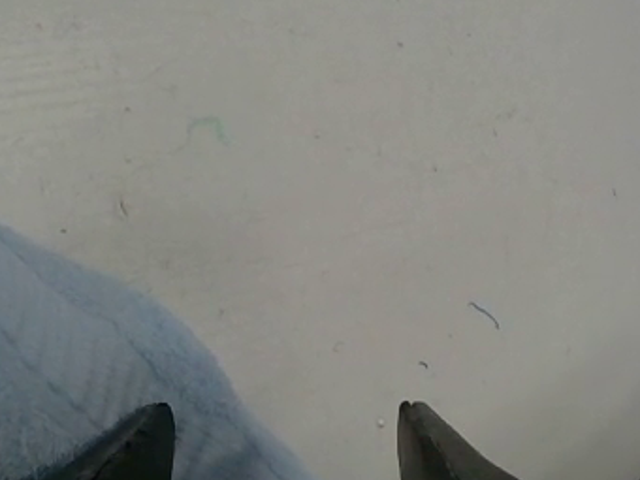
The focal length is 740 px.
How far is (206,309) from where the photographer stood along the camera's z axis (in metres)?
0.214

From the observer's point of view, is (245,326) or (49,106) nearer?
(49,106)

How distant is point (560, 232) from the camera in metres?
0.353

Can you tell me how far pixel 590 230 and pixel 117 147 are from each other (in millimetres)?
261

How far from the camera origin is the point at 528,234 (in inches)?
13.11

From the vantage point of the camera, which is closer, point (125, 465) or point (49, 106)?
point (125, 465)

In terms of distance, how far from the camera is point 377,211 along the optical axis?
0.266 metres

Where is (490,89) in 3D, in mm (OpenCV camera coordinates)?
(73, -64, 317)

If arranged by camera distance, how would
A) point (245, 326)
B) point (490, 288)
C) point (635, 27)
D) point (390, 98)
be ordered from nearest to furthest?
point (245, 326), point (390, 98), point (490, 288), point (635, 27)

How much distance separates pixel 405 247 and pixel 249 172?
0.248 feet

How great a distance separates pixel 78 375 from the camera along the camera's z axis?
5.44 inches

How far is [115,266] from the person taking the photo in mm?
196

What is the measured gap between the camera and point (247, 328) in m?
0.224

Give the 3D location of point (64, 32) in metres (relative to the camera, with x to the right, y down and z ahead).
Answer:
(-0.065, -0.052, 0.190)

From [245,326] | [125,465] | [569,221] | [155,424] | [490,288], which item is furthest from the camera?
[569,221]

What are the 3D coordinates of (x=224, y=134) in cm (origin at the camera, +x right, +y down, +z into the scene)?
(-2.8, -3.1, 22.3)

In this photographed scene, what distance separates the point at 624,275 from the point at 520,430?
125mm

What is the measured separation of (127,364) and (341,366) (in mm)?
116

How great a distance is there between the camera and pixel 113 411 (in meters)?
0.138

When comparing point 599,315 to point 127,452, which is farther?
point 599,315

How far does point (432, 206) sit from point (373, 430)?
0.089m

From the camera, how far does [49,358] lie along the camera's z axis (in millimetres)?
138

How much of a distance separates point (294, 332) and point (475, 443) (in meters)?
0.112
